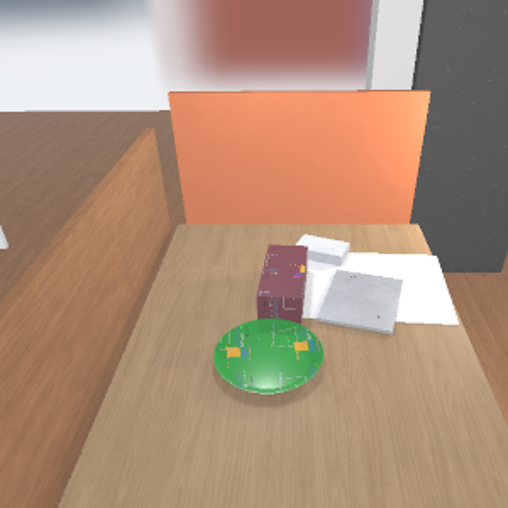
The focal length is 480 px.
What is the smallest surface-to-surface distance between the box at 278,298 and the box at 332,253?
4.7 cm

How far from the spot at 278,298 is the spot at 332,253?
27.1 cm

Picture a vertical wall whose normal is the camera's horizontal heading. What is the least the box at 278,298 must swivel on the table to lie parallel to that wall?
82 degrees

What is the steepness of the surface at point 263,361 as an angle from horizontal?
0 degrees

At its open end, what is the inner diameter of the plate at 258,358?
20.5 cm

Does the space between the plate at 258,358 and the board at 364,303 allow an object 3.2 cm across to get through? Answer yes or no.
yes

